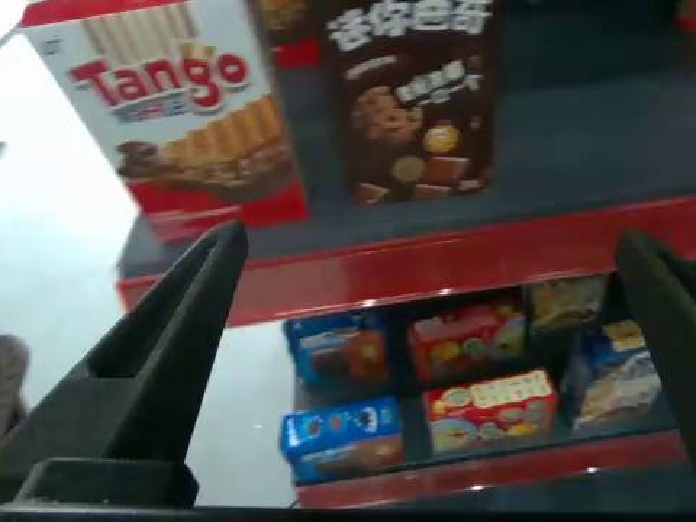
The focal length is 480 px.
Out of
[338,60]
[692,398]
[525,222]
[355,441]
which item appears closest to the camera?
[692,398]

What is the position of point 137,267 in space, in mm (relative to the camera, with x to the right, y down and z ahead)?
(-134, 4, 315)

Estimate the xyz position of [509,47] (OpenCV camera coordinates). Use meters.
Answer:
(0.152, -0.201, 0.430)

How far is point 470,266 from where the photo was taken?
0.947 ft

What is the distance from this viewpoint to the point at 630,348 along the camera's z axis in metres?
0.48

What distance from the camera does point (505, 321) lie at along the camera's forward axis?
607 mm

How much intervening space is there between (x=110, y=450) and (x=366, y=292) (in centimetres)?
23.3

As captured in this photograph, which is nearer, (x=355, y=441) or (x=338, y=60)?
(x=338, y=60)

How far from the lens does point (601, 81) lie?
0.37m

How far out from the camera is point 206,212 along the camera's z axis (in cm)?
29.7

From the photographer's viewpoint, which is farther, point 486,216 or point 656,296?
point 486,216

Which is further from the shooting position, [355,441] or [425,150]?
[355,441]

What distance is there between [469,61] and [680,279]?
0.16 metres

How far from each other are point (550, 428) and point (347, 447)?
0.867 ft

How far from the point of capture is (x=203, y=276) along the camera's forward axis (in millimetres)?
108

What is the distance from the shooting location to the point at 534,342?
0.67 meters

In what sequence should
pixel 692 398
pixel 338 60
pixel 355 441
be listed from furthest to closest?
pixel 355 441 → pixel 338 60 → pixel 692 398

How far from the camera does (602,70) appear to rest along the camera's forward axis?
1.251ft

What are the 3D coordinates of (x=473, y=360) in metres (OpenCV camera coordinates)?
(0.178, 0.140, 0.649)

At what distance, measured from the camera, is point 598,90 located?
362 mm

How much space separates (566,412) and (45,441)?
638 millimetres

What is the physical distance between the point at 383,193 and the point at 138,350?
0.22 meters
